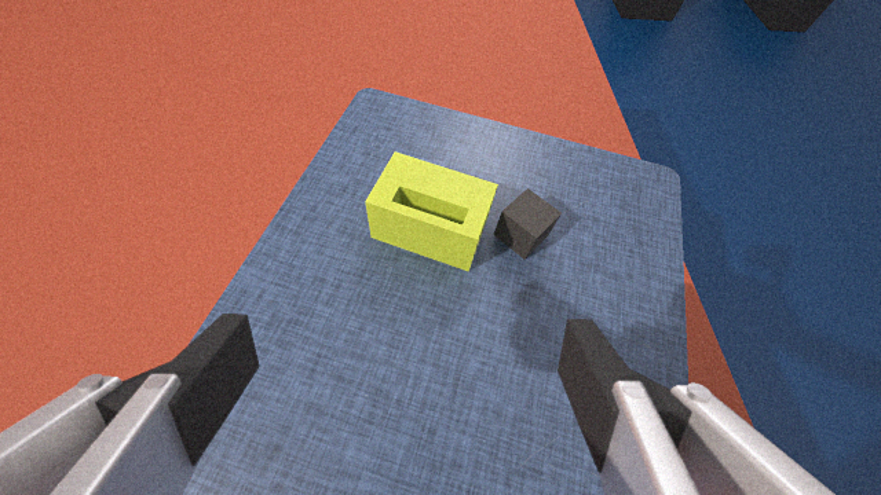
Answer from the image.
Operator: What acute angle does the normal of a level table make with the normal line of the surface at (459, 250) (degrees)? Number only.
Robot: 90
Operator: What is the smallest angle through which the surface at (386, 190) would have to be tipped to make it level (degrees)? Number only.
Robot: 1
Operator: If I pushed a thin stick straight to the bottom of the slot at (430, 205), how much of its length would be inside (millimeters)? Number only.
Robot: 22
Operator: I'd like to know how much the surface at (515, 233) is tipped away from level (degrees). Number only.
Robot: 89
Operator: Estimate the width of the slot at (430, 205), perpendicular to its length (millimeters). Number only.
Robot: 16
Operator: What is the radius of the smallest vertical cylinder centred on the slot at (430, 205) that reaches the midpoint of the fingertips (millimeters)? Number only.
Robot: 132
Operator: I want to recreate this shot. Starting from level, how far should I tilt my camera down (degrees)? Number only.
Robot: 59
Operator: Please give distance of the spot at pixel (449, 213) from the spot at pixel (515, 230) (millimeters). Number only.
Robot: 55
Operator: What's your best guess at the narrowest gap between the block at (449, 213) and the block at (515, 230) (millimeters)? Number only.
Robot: 9
